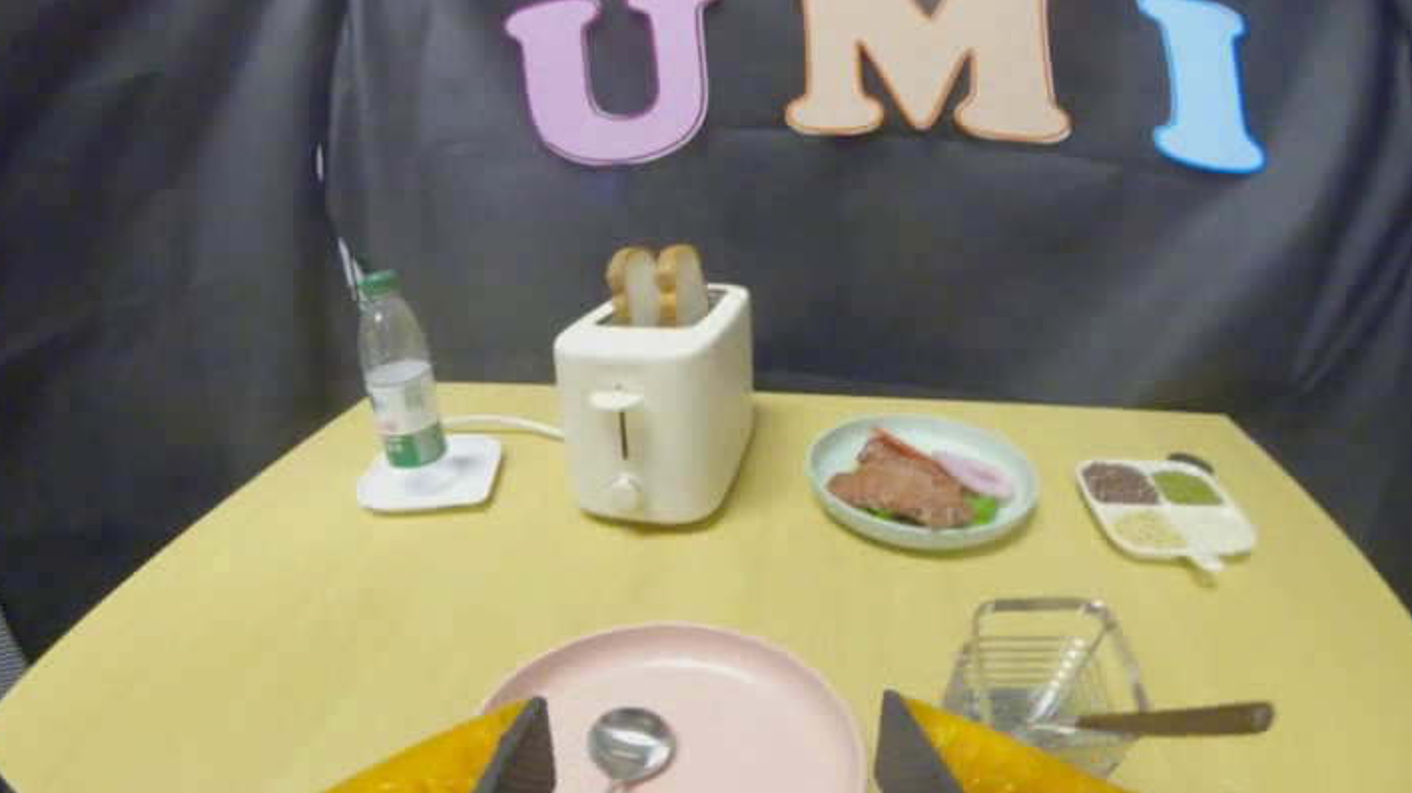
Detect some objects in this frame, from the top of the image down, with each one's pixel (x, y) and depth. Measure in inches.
1. bread slice: [633, 273]; 21.6 in
2. bread slice: [681, 277]; 21.5 in
3. clear plastic bottle: [393, 351]; 20.6 in
4. white toaster: [659, 421]; 19.0 in
5. white square coaster: [465, 475]; 24.4 in
6. plate of meat: [908, 481]; 20.3 in
7. white divided sauce dish: [1203, 536]; 17.3 in
8. wire basket: [1026, 668]; 12.2 in

